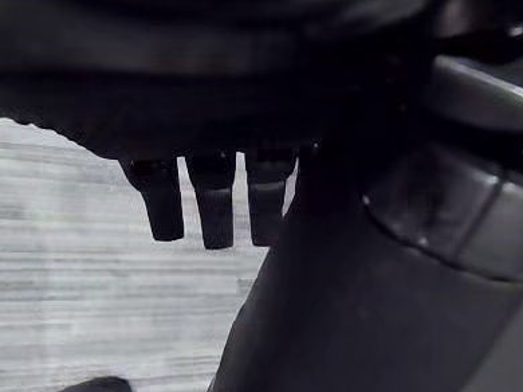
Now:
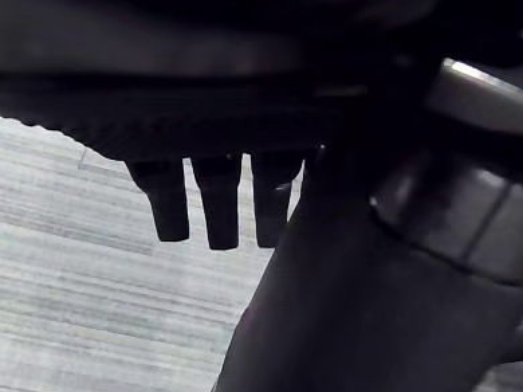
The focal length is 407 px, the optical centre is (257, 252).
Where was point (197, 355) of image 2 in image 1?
[93, 305]
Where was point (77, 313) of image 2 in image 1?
out of view
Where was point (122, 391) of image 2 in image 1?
[19, 355]
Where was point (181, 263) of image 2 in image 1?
[58, 223]
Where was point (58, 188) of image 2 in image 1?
out of view
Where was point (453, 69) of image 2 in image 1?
on the gripper
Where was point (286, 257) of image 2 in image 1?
on the gripper
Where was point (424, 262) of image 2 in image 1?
on the gripper
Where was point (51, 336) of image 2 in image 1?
out of view
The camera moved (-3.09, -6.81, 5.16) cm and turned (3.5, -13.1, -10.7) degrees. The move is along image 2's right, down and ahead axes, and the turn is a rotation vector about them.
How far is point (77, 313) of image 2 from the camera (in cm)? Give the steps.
Same point in image 1: out of view, so can't triangulate
Depth ≈ 60.4 cm
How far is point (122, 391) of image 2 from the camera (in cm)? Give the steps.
Same point in image 1: (19, 355)
Lens distortion: small
Without the rotation = (19, 355) rotated by (-3.5, 13.1, 10.7) degrees = (113, 336)
Parallax in y = 336 − 391 = -55 px
Pixels from centre = 336 − 252 = 84 px
Depth = (focal length × move down − pixels from centre × move ahead) ÷ parallax = (407 × (-6.81) − 84 × 5.16) ÷ (-55) = (-2771.67 − 433.44) ÷ (-55) = -3205.11 ÷ (-55) = 58.3 cm
